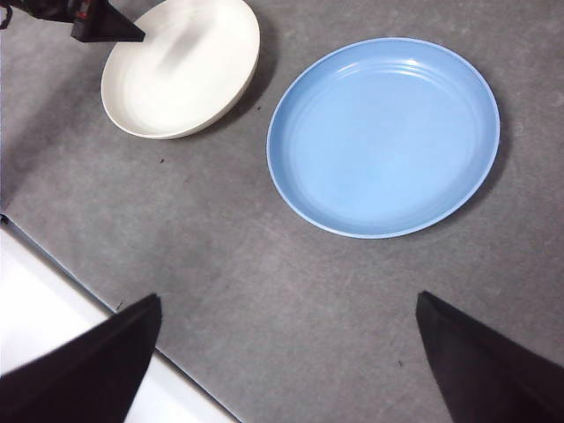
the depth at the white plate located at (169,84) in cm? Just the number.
47.0

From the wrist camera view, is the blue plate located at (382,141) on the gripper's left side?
Nope.

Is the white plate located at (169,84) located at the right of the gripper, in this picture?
Nope.

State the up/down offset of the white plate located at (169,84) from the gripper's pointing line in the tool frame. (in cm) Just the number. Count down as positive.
-4.1

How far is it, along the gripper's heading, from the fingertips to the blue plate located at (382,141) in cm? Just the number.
26.2

